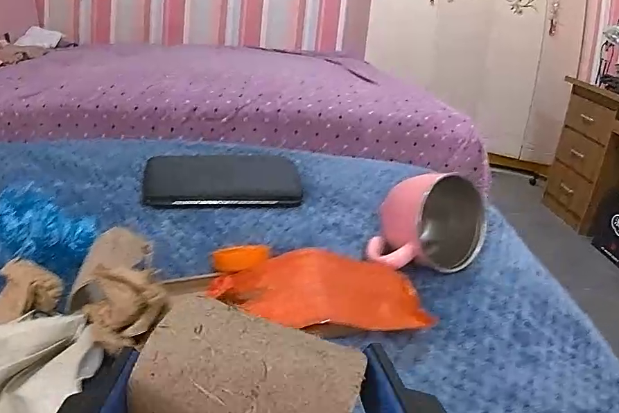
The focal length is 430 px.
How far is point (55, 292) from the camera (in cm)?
23.6
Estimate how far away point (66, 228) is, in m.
0.28
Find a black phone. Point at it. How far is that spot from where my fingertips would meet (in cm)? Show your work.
Where the fingertips would meet: at (248, 360), depth ~ 13.1 cm
Black phone: at (197, 180), depth ~ 40.9 cm
Forward = object depth - fingertip depth = 40.9 - 13.1 = 27.8 cm
Right of the fingertips ~ -4.9 cm
Down from the fingertips ~ -10.0 cm
Total distance = sqrt(forward**2 + right**2 + down**2) = sqrt(27.8**2 + (-4.9)**2 + (-10.0)**2) = 29.9 cm
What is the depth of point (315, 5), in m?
2.56
